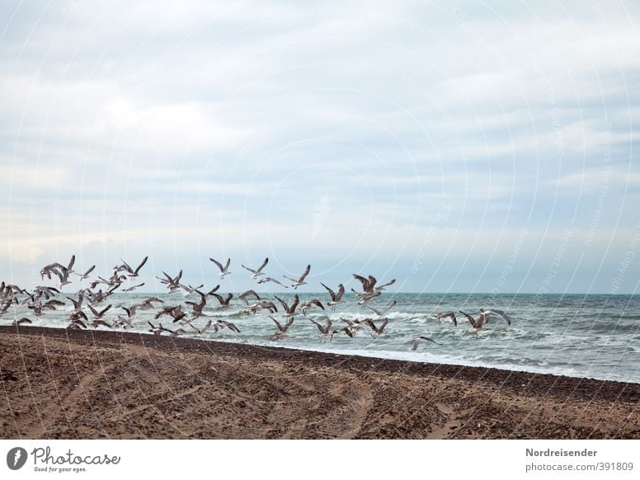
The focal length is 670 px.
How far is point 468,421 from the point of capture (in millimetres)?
13258

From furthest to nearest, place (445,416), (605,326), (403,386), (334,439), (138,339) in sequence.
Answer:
1. (605,326)
2. (138,339)
3. (403,386)
4. (445,416)
5. (334,439)

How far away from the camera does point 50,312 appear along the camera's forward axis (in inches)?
1841

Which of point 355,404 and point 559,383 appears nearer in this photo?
point 355,404

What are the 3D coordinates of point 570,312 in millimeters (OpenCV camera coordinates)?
(17400, 5076, 46594)

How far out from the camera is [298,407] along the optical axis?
1401 cm

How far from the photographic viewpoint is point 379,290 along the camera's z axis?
1934cm

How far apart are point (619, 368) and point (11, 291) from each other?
68.6 ft

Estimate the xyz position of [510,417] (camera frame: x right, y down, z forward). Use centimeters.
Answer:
(387, 362, 1366)

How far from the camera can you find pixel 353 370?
19.7m

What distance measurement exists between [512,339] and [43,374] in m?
20.4

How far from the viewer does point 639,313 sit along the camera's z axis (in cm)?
4462

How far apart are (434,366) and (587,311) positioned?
105ft

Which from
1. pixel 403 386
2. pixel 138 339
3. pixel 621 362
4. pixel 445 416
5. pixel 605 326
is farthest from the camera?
pixel 605 326

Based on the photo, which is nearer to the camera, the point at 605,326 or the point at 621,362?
the point at 621,362

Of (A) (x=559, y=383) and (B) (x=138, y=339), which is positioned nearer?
(A) (x=559, y=383)

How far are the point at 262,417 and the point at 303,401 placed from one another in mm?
1773

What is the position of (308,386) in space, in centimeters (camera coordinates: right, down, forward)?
(-29, 356, 1630)

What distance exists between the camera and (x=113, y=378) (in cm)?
1517

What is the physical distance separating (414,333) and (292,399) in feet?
60.4

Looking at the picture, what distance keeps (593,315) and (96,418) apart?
38406 millimetres

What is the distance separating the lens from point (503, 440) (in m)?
11.8

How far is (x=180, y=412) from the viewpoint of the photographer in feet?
40.5
